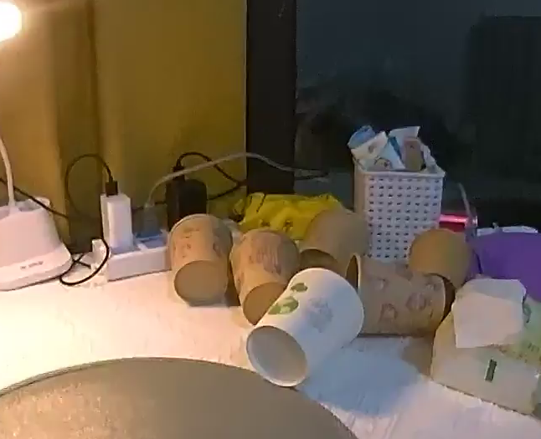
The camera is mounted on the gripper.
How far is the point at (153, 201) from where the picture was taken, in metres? 0.618m
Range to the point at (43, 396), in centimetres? 34.7cm
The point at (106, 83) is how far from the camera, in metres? 0.570m
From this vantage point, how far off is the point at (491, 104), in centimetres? 83.1cm
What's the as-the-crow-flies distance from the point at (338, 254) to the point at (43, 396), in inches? 12.4in
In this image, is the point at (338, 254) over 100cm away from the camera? no
